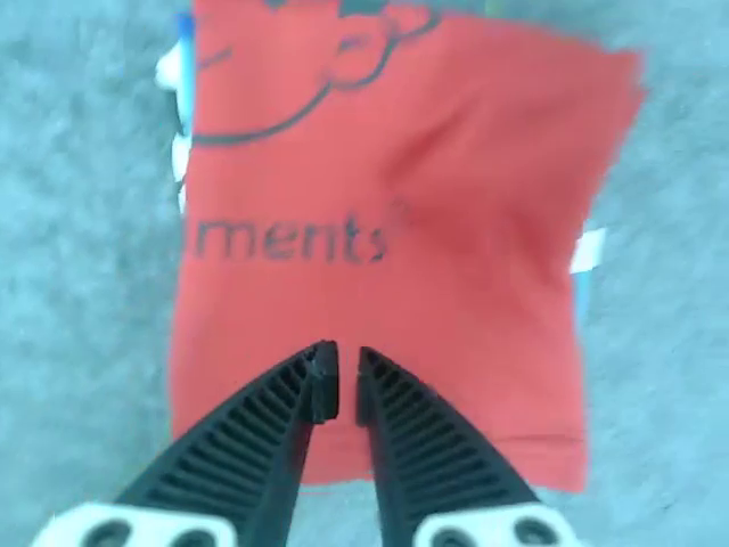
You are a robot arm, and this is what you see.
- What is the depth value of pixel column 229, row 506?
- Roughly 8.0cm from the viewpoint.
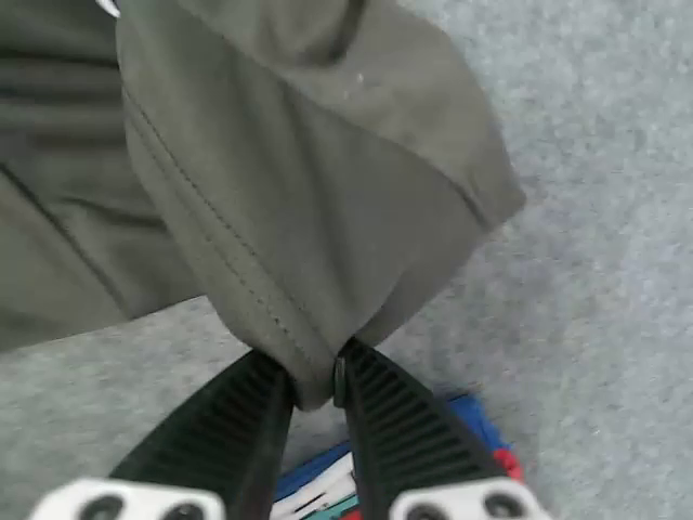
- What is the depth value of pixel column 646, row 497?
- Roughly 35.3cm from the viewpoint.
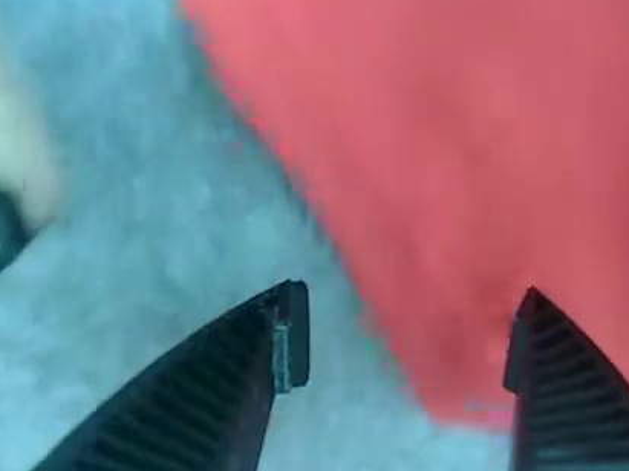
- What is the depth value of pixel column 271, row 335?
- Roughly 11.9cm from the viewpoint.
